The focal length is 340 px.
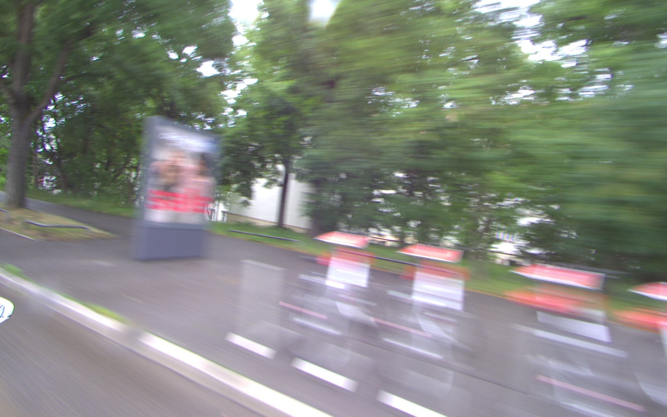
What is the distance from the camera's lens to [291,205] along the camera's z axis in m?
27.5

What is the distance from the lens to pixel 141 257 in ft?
20.1

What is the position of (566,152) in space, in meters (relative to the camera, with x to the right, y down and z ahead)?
(4.44, -1.21, 6.57)

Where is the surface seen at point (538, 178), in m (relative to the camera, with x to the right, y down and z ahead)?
(5.52, -1.04, 9.32)

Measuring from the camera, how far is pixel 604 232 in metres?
6.53

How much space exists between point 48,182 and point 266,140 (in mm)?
22117

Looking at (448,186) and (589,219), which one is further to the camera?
(448,186)

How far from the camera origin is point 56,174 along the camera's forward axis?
2520 centimetres

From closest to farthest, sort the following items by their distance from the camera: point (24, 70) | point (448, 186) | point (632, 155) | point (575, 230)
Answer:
point (632, 155)
point (575, 230)
point (24, 70)
point (448, 186)

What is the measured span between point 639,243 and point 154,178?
8625 mm

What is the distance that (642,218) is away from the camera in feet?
18.0

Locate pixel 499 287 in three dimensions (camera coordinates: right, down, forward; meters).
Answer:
(3.58, 1.47, 7.48)

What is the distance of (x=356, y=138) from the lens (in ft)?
23.2

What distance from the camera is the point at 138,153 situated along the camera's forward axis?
57.8 ft

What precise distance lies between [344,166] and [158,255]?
5.11 meters

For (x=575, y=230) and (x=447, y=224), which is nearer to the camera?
(x=575, y=230)

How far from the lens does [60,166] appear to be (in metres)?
22.0

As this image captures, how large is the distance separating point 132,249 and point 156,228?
5.78ft

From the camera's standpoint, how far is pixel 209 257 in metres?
7.60

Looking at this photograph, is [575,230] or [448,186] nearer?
[575,230]

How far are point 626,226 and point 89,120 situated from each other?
25.2 m

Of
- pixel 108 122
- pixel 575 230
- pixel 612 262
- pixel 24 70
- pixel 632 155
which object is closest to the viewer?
pixel 632 155

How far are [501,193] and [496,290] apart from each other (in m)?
4.45
